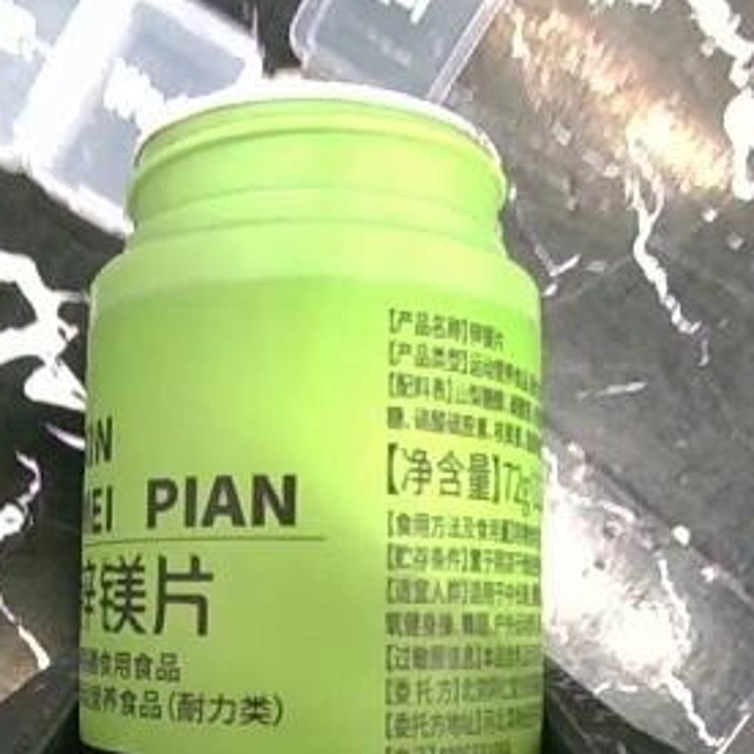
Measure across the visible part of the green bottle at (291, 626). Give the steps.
True span: about 4.5 cm
Edges: (83, 626), (539, 628)
Span in the image = sqrt((539 - 83)^2 + (628 - 626)^2) = 456 px
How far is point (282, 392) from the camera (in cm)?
9.5
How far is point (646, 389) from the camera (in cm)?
21.8
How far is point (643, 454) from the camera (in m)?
0.219
